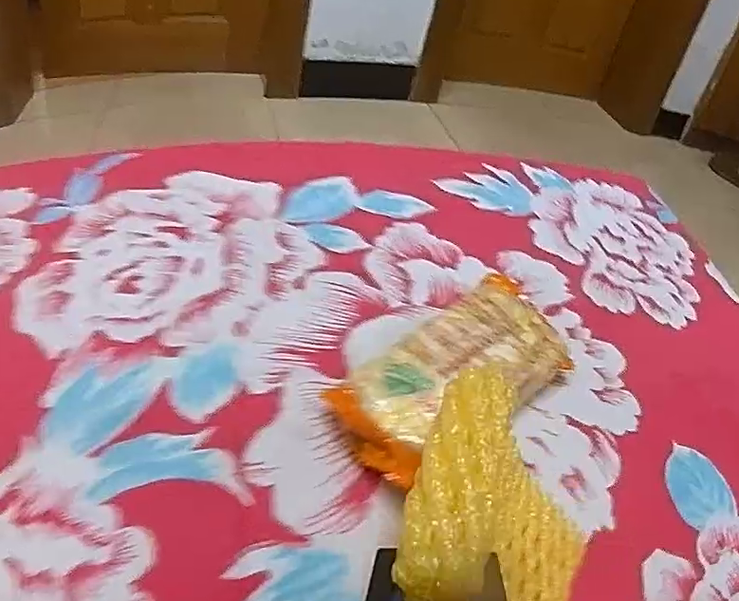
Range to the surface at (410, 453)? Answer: Around 0.16 m.
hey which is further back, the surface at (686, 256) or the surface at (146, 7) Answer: The surface at (146, 7).
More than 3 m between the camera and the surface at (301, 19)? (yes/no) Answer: No.
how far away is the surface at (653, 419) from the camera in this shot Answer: Around 0.21 m.
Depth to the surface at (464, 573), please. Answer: Around 0.09 m.
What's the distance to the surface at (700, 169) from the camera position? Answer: Around 1.95 m.
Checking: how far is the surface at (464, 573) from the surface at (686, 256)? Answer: Around 0.29 m.
